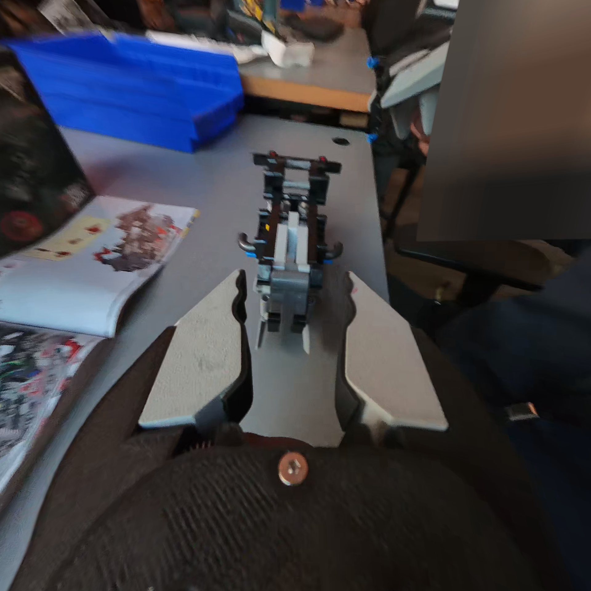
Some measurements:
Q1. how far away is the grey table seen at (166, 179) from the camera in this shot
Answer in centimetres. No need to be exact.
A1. Roughly 36cm.

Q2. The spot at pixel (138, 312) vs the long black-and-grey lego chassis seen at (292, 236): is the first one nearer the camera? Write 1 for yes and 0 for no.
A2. 0

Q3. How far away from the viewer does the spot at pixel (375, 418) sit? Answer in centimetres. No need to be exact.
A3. That's 6cm.

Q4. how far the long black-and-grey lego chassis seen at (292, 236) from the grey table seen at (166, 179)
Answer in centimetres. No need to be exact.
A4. Close to 28cm.

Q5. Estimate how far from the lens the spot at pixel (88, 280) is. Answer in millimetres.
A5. Close to 222mm.

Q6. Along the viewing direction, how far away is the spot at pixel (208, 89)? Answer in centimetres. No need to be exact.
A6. I'd say 51cm.

